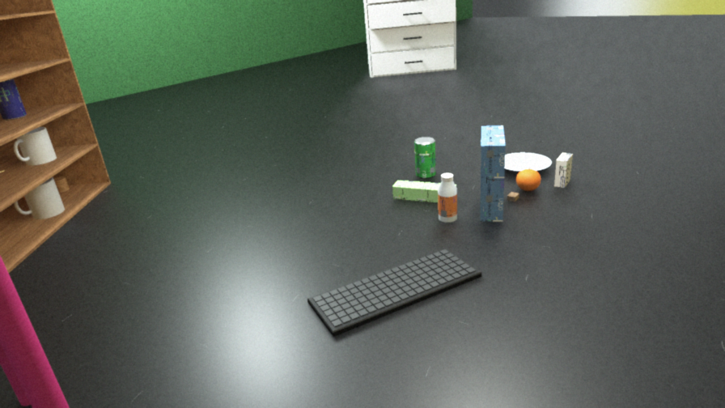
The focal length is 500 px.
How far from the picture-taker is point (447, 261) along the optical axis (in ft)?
3.694

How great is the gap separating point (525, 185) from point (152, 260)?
1.043 metres

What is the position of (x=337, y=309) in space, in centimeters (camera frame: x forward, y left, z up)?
(100.0, 4.9, -21.2)

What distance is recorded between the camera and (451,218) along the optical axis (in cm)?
133.2

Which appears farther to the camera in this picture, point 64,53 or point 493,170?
point 64,53

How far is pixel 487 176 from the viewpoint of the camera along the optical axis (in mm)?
1267

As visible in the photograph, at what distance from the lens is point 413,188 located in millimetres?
1461

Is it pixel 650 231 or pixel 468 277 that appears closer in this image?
pixel 468 277

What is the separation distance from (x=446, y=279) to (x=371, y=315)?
0.190 m

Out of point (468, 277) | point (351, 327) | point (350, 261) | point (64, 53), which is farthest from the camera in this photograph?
point (64, 53)

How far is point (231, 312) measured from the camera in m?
1.050

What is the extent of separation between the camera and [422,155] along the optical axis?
158.9cm

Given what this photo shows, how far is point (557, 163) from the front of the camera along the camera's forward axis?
1451 mm

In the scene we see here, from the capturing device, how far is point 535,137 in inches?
74.90

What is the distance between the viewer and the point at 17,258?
4.412ft

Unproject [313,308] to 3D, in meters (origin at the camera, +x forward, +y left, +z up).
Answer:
(1.025, 0.101, -0.215)

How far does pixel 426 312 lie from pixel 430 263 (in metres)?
0.158

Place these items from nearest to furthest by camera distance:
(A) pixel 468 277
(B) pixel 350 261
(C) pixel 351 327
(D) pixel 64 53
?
(C) pixel 351 327 → (A) pixel 468 277 → (B) pixel 350 261 → (D) pixel 64 53

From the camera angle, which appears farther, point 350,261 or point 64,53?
point 64,53

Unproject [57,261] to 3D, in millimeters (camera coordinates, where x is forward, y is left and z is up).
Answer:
(1328, 813, -152)

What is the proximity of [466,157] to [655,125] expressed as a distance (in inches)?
30.65

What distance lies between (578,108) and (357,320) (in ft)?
5.586

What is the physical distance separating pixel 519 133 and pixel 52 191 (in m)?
1.660
